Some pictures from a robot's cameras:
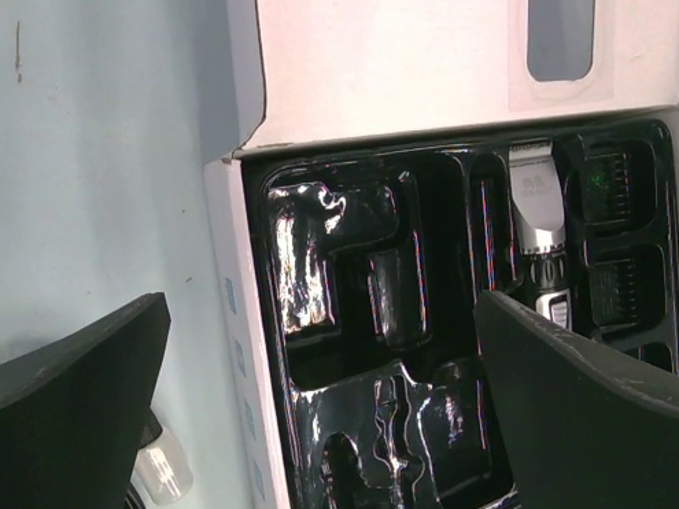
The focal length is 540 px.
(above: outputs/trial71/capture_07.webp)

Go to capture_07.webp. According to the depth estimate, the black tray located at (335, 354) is 259 mm from the camera.
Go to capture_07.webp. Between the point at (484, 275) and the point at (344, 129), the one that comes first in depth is the point at (344, 129).
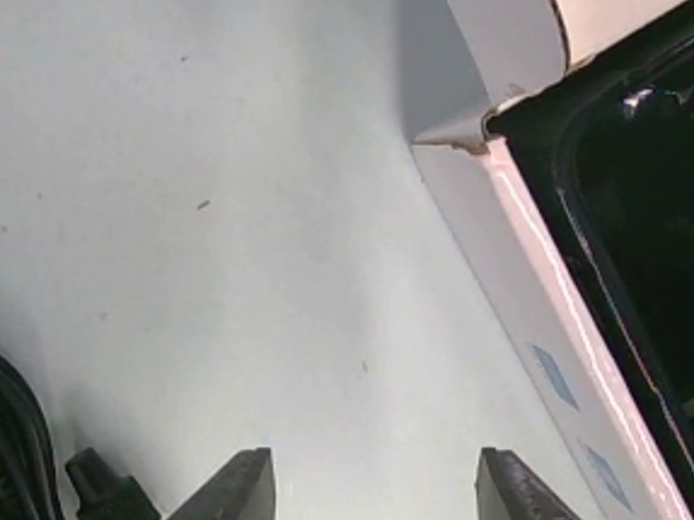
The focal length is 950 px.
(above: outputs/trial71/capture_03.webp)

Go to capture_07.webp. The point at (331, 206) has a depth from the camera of 266 mm.
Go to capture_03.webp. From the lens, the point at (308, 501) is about 235 mm away.
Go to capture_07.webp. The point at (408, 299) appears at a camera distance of 281 mm.
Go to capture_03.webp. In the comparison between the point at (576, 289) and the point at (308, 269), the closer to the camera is the point at (576, 289).
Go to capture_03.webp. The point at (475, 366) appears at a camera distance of 239 mm.
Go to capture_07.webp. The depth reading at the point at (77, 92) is 230 mm.
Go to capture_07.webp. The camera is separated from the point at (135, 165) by 243 mm.
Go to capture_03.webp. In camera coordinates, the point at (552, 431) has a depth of 245 mm.
